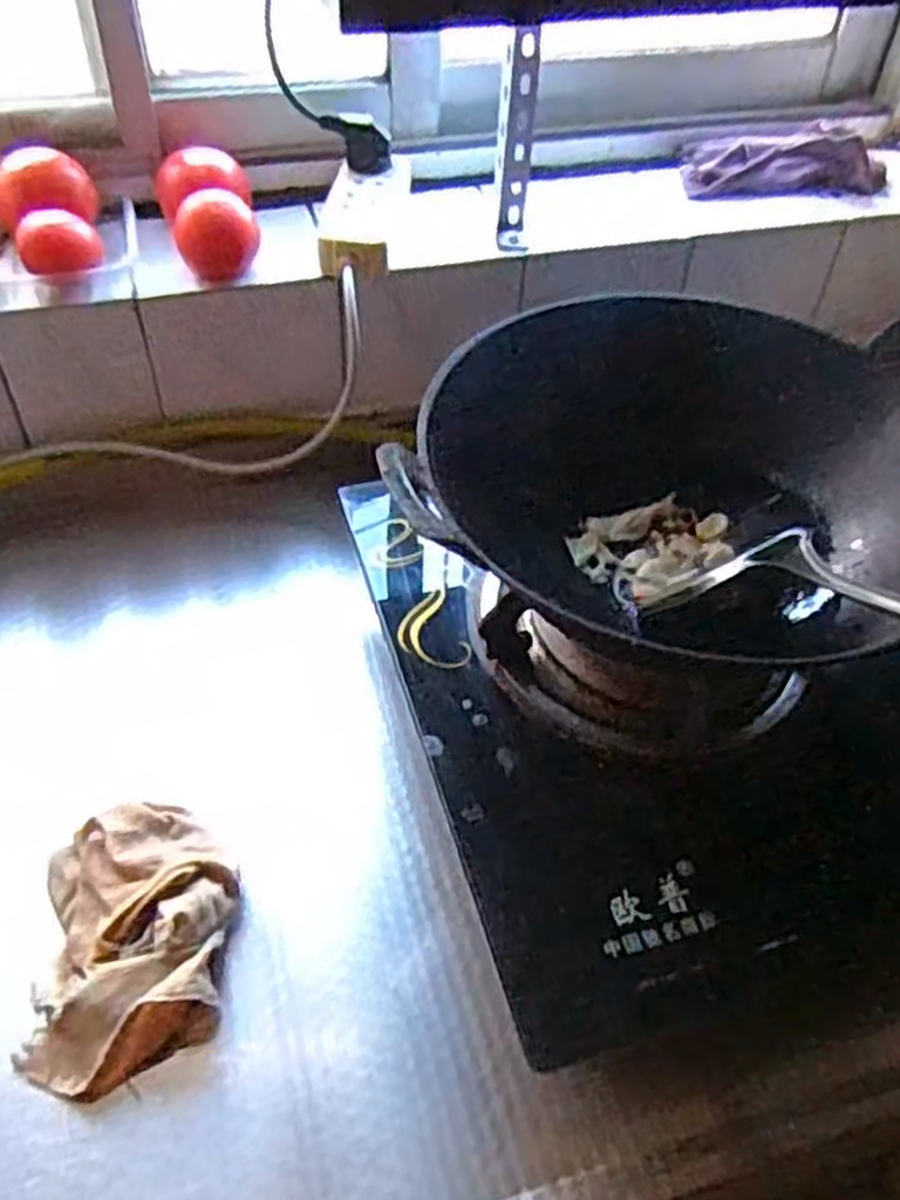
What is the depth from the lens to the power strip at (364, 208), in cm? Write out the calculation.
Edge pixels: (342, 163), (342, 269)
True span across the line of sight ≈ 8.2 cm
Span in the image = 269 − 163 = 106 px
Focal length ≈ 930 px
Depth = focal length × true span ÷ span in the image = 930 × 8.2 ÷ 106 = 71.9 cm
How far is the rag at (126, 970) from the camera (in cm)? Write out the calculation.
Edge pixels: (149, 802), (92, 1103)
True span across the line of sight ≈ 16.4 cm
Span in the image = √((149 − 92)² + (1103 − 802)²) = 306 px
Depth = focal length × true span ÷ span in the image = 930 × 16.4 ÷ 306 = 49.8 cm
